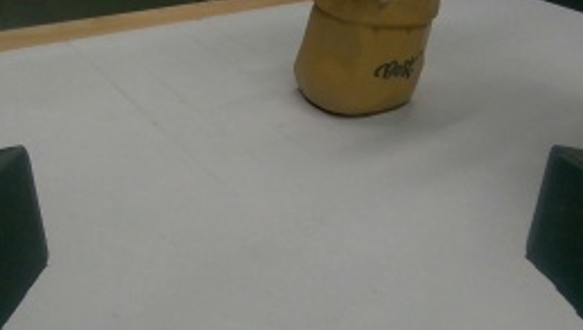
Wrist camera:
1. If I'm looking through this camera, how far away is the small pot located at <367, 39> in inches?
11.6 inches.
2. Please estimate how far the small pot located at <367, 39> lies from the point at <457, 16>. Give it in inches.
11.3 inches.
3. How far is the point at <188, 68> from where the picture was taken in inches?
14.3 inches.
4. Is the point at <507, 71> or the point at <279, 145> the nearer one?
The point at <279, 145>.
